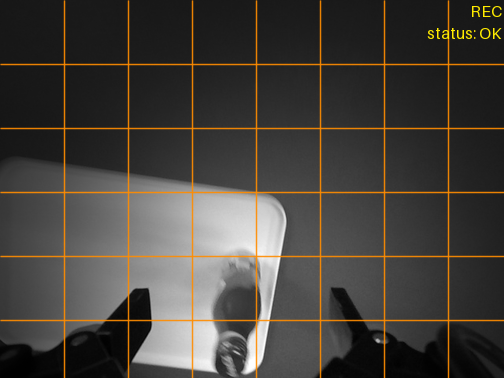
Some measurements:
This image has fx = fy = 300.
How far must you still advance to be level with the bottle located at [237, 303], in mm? Around 125 mm
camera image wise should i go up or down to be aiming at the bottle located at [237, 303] Down
